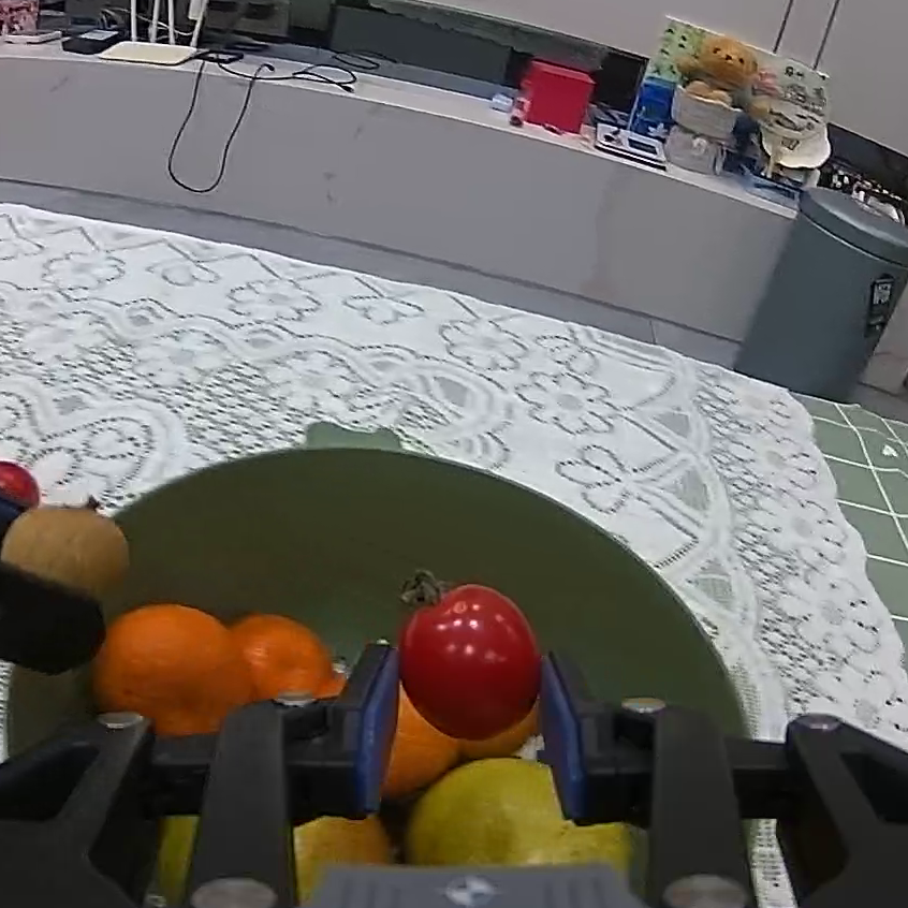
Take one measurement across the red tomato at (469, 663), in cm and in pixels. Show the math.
Physical size ≈ 2.8 cm
Opposite edges: (437, 600), (503, 730)
Apparent size = √((503 - 437)² + (730 - 600)²) = 146 px
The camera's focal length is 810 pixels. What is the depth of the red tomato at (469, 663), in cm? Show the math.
Distance from the camera = focal length · physical size / apparent size = 810 · 2.8 / 146 = 15.5 cm
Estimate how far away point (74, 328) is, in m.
0.427
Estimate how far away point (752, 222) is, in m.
1.464
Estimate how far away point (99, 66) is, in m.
1.372
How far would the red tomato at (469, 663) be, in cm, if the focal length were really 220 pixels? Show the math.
Distance from the camera = focal length · physical size / apparent size = 220 · 2.8 / 146 = 4.2 cm
